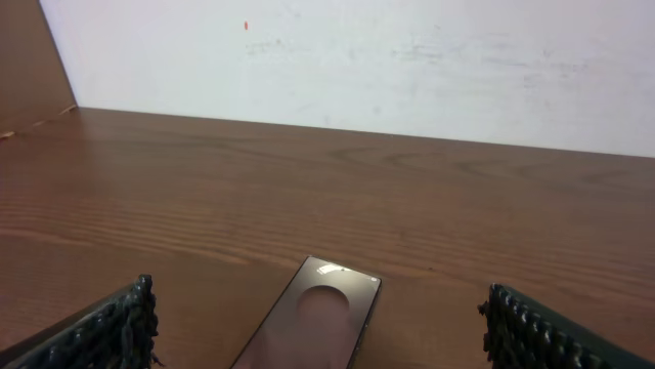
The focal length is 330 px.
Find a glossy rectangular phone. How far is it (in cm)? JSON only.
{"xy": [308, 334], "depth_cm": 25.7}
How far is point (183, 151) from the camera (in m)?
0.515
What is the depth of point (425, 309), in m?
0.293
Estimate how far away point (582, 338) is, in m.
0.065
